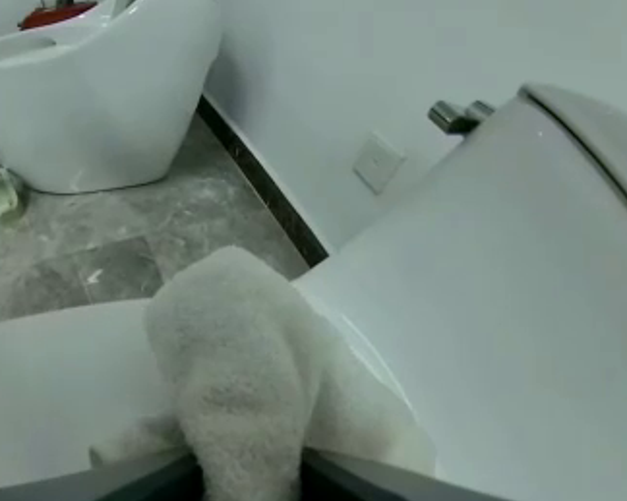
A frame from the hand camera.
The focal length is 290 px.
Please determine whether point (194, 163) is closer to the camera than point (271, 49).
No.

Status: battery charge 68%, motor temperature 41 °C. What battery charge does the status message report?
The reported battery charge is 68%.

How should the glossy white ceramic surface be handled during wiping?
It should be wiped with gentle, even pressure, and the gripper's hard parts should be kept from striking it.

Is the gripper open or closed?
Closed on a cloth

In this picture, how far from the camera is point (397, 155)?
55.9 centimetres.

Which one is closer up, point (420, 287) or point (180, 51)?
Point (420, 287).

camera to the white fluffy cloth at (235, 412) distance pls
7.9 centimetres.

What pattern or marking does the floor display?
Mottled grey tiles

